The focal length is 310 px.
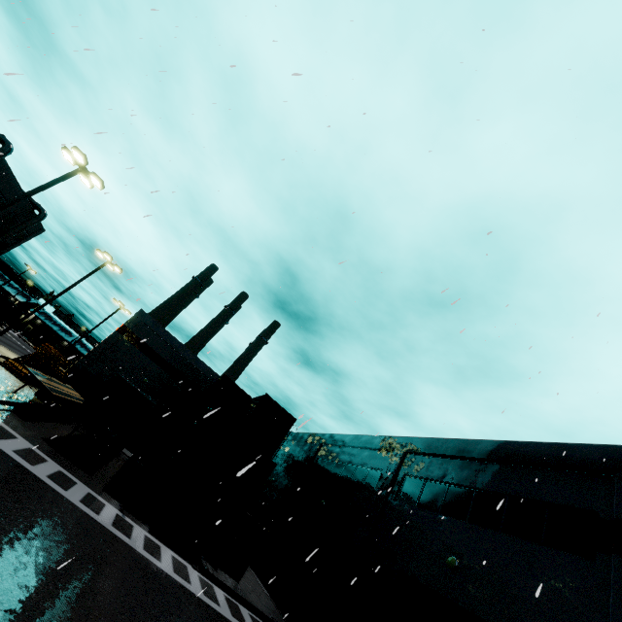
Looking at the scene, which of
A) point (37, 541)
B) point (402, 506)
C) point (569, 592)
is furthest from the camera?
point (402, 506)

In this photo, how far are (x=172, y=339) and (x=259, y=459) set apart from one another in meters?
20.8

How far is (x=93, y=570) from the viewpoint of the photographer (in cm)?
760

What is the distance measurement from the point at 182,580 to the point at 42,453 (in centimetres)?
742

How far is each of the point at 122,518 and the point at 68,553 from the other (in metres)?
5.83

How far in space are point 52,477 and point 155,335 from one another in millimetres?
25863

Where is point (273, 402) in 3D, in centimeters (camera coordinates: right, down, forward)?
(-228, 560, 1897)

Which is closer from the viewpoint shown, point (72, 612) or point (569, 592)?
point (72, 612)

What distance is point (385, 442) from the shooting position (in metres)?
20.6

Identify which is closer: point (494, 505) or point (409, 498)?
point (494, 505)

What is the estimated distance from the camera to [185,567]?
12680mm

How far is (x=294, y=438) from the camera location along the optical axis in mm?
33531

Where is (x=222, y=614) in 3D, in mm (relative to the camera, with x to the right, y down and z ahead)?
(-3150, 10757, 11016)

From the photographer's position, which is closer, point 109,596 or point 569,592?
point 109,596

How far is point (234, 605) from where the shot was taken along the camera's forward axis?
42.1ft

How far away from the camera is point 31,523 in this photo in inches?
295

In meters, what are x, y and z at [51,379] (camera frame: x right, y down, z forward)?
(-15.65, 4.14, 18.80)

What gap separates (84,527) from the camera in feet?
30.6

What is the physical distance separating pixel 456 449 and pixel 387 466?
4764mm

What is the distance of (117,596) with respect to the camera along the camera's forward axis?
7.36 m

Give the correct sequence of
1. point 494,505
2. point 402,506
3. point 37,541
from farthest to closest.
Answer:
point 402,506 → point 494,505 → point 37,541

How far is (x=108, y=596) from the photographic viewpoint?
711 centimetres

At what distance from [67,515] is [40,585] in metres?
4.06
